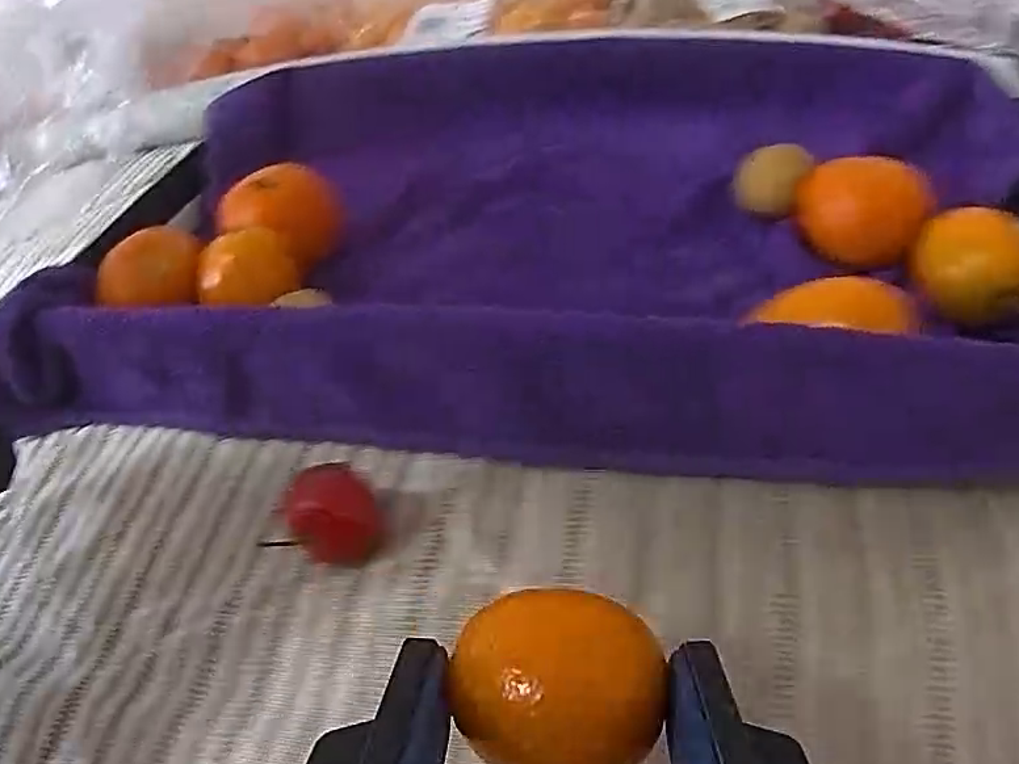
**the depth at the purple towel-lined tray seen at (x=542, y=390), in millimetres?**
186

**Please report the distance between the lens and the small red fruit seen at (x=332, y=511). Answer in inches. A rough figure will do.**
7

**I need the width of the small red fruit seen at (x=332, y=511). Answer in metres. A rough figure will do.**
0.03

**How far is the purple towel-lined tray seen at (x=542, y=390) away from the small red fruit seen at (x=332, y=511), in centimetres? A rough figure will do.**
6

